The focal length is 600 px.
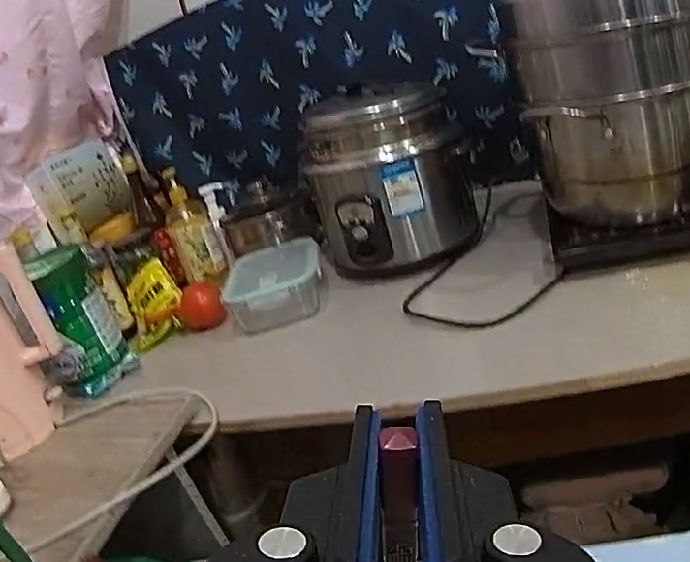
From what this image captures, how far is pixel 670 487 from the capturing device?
0.990m

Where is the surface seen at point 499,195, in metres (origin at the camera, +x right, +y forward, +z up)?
(0.292, 1.107, 0.162)

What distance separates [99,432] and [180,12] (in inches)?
36.37

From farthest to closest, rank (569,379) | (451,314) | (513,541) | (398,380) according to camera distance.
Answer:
(451,314)
(398,380)
(569,379)
(513,541)

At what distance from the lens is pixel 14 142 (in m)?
0.980

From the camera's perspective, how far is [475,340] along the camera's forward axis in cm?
67.5

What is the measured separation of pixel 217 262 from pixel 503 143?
571 millimetres

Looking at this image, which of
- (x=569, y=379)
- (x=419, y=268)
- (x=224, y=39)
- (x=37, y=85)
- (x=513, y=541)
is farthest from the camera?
(x=224, y=39)

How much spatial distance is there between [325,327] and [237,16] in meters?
0.643

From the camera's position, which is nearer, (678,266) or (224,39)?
(678,266)

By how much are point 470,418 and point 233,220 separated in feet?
1.993

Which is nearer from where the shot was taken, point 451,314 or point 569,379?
point 569,379

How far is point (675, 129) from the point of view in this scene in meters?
0.629

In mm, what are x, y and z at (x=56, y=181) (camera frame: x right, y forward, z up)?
(-559, 1055, 189)

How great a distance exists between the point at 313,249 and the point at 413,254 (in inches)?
6.24

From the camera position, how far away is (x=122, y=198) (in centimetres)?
121.5

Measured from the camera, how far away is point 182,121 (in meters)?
1.217

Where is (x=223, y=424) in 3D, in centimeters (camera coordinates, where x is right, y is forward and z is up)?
(-14.4, 68.0, -16.7)

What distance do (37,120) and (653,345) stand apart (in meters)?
1.093

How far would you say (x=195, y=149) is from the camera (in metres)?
1.242

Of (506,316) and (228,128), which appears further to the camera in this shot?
(228,128)

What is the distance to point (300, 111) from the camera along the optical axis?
1139mm

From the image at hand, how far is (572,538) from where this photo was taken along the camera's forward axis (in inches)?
38.07
